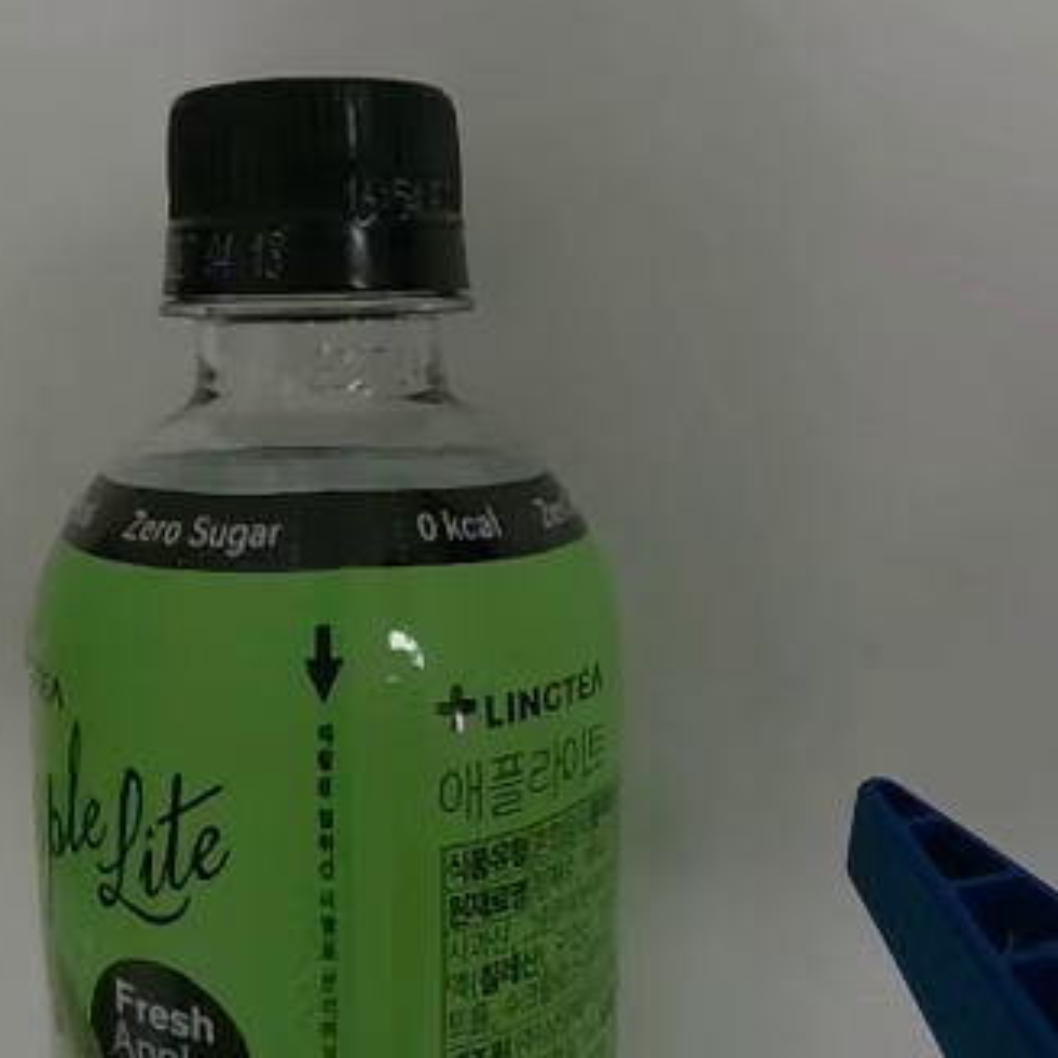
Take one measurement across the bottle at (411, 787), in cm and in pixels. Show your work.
Actual size ≈ 5.8 cm
Endpoints: (37, 787), (619, 787)
Apparent size = 619 - 37 = 582 px
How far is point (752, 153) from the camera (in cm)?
15.1
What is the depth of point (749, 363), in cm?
15.5
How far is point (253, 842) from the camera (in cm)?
11.1
